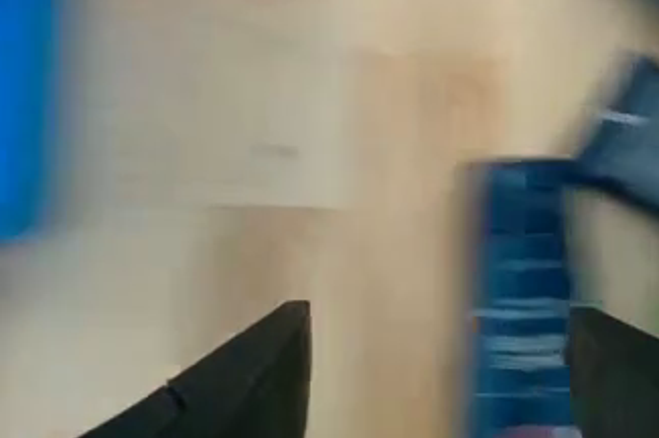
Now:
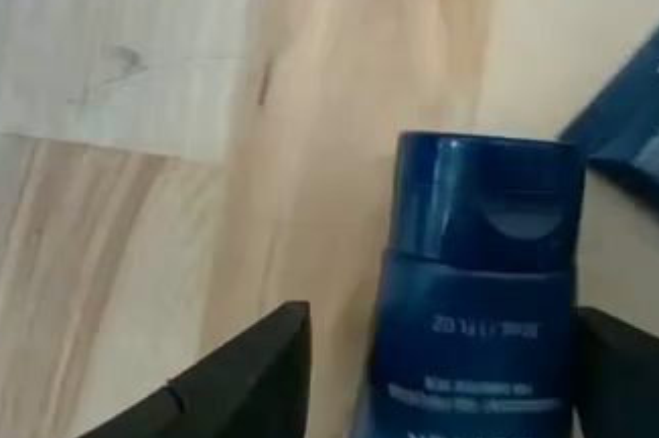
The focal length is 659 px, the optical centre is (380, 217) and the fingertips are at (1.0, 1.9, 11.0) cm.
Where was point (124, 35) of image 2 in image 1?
[279, 137]
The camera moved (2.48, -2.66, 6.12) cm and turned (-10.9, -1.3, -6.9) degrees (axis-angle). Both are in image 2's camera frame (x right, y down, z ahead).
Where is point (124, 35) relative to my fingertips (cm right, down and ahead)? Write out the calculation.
Match in image 1: (279, 137)
Lens distortion: small
With the camera's turn undone = (279, 137) rotated by (10.9, 1.3, 6.9) degrees = (309, -5)
Disparity in x = 309 - 124 = 185 px
Pixels from centre = 309 - 380 = -71 px
Depth = (focal length * move right - pixels from centre * move ahead) / disparity = (659 * 2.48 - (-71) * 6.12) / 185 = (1634.32 - (-434.52)) / 185 = 2068.84 / 185 = 11.2 cm
Right of the camera = (x - centre x) * depth / focal length = (124 - 380) * 11.2 / 659 = -4.4 cm
Down from the camera = (y - centre y) * depth / focal length = (35 - 217) * 11.2 / 659 = -3.1 cm
From the fingertips = (right, down, depth) - fingertips = (-4.4, -3.1, 11.2) - (1.0, 1.9, 11.0) = (-5.4, -5.0, 0.2) cm
Would the fingertips close on that exact spot? no
